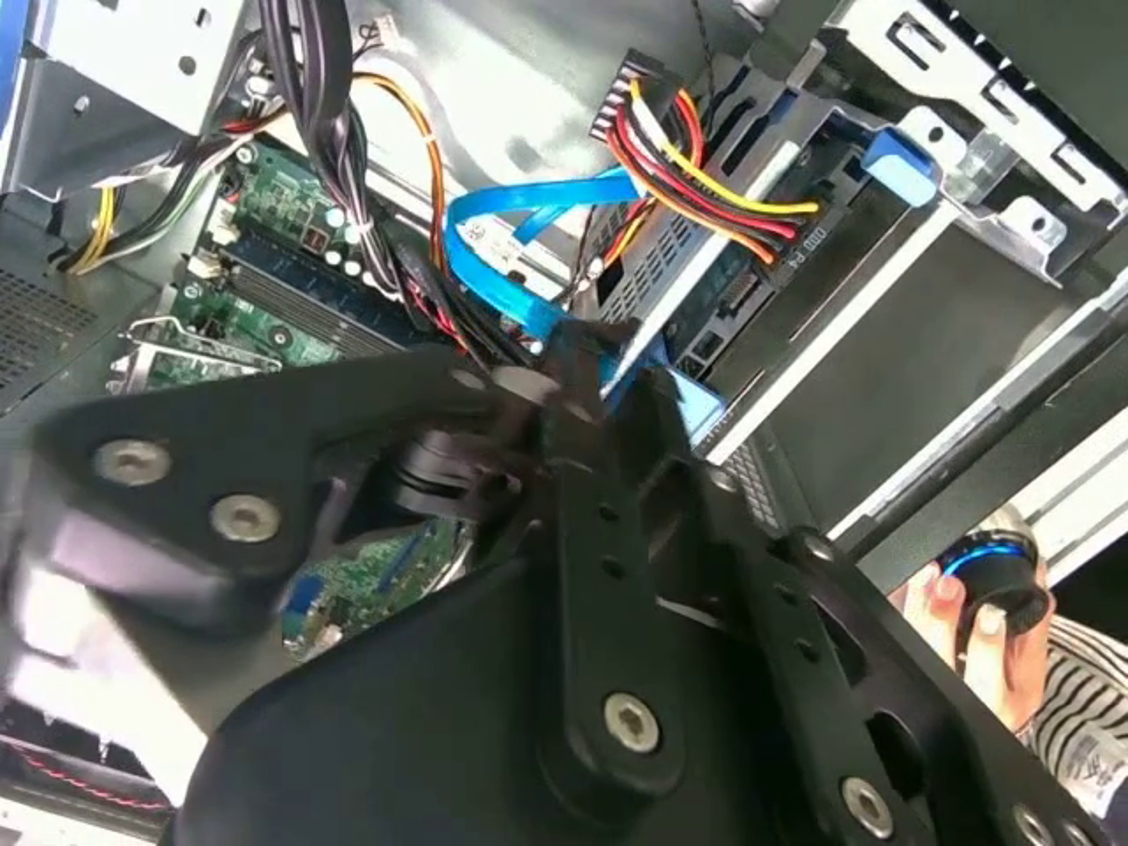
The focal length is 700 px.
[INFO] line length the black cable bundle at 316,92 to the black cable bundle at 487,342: 4.2 inches
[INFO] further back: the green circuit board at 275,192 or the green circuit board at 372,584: the green circuit board at 372,584
